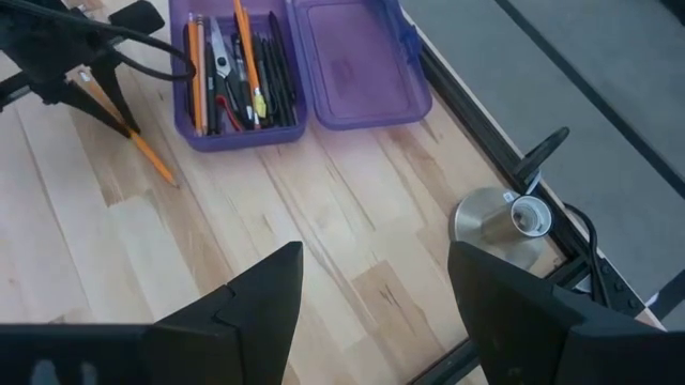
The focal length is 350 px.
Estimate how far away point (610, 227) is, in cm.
138.7
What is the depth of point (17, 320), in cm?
30.0
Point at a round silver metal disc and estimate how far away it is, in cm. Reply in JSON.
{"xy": [521, 251], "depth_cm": 35.9}
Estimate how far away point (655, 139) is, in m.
1.585
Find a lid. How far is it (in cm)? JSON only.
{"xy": [355, 37], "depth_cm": 46.0}
